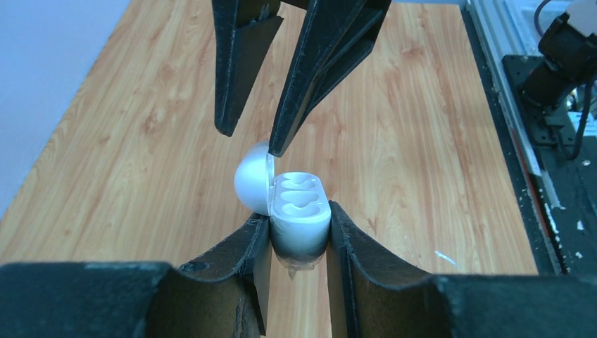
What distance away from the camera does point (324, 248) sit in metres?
0.12

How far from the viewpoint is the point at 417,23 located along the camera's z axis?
616mm

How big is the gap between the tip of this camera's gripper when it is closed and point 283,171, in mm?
297

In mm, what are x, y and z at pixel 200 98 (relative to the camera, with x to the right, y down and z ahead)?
(-175, -125, 515)

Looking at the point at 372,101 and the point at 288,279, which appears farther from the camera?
the point at 372,101

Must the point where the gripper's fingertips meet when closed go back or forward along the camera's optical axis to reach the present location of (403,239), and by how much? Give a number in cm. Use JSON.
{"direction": "forward", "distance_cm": 24.6}

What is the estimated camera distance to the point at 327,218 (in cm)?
11.4

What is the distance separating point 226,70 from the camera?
0.403 ft

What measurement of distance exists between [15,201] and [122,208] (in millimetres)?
153

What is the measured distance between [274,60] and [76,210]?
0.39 metres

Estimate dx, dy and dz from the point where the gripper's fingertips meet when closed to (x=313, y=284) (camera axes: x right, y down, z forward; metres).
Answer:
(0.013, 0.118, 0.219)

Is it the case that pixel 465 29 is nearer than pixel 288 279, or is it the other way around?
pixel 288 279

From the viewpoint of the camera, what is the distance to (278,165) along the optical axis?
45.0cm

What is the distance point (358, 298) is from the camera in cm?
6.2

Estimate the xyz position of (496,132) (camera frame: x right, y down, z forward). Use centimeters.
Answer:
(30.9, -6.4, 48.4)

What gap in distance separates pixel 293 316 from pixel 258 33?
12.36 inches

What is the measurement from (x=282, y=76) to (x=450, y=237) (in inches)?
14.69

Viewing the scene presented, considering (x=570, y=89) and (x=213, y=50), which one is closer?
(x=570, y=89)

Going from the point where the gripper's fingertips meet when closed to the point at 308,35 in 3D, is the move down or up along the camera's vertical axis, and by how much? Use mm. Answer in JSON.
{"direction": "up", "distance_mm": 67}

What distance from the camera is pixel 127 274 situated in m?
0.03

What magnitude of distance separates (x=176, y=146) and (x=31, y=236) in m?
0.22

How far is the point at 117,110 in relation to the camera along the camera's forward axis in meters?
0.50

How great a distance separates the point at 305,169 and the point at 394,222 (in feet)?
0.48

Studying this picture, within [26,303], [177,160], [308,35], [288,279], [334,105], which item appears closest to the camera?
[26,303]

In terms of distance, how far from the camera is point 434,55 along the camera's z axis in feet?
1.86

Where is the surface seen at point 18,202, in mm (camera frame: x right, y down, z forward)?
(-396, 42, 418)

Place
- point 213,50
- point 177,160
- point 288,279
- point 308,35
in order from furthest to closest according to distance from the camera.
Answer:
point 213,50, point 177,160, point 288,279, point 308,35
